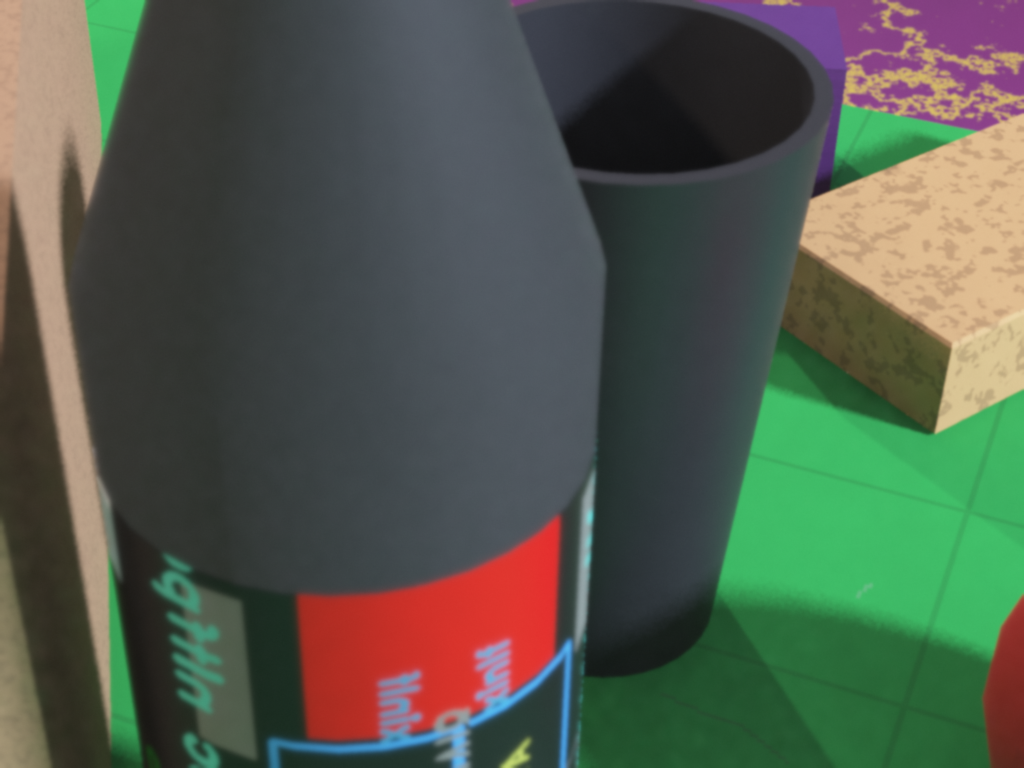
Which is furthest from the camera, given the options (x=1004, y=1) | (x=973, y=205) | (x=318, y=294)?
(x=1004, y=1)

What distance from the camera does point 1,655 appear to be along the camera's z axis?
218mm

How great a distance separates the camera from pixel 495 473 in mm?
193

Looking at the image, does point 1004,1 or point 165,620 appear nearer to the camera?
point 165,620

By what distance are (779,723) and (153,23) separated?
0.665 feet

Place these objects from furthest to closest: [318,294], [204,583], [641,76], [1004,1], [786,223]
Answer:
[1004,1]
[641,76]
[786,223]
[204,583]
[318,294]

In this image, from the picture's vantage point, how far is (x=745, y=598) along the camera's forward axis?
362 mm

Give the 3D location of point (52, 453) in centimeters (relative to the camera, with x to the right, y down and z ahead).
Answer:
(-6.9, 1.0, 27.4)

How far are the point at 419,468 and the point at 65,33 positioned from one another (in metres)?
0.243

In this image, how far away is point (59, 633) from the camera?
0.258 metres

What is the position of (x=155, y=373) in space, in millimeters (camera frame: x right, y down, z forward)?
(-36, -1, 185)

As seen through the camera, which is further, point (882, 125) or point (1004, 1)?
point (1004, 1)

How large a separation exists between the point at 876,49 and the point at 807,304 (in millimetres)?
1773

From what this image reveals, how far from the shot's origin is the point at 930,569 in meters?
0.370

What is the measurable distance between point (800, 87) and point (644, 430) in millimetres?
62

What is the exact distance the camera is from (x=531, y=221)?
0.187 m

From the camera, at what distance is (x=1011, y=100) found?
2.027 m

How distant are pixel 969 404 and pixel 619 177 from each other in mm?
165

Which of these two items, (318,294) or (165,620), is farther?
(165,620)

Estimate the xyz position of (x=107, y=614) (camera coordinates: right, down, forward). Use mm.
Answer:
(-78, 44, 352)

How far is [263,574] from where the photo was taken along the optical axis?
0.640ft

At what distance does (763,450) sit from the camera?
39.9cm
